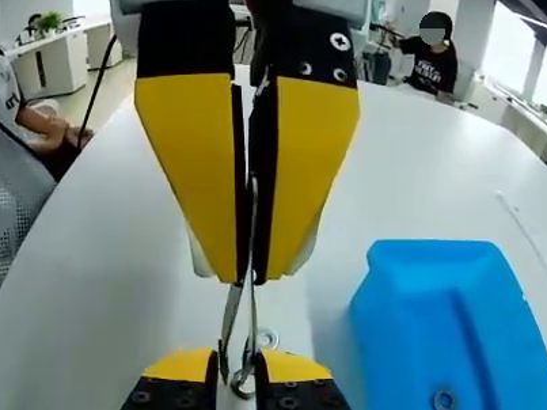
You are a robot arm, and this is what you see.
<question>Range to the spot at pixel x=281, y=253?</question>
<answer>6.8 cm</answer>
<question>The spot at pixel x=281, y=253 and the spot at pixel x=422, y=49: distance?</question>
<answer>221.2 cm</answer>
<question>Of the spot at pixel x=422, y=49 and the spot at pixel x=83, y=380, is the latter farther from the camera?</question>
<answer>no</answer>
<question>Compute the norm of the vector from the spot at pixel x=83, y=380 to the spot at pixel x=107, y=230.</question>
<answer>11.7 cm</answer>
<question>camera-to-spot at pixel x=46, y=98 minus camera-to-spot at pixel x=307, y=272?</question>
<answer>212.8 cm</answer>
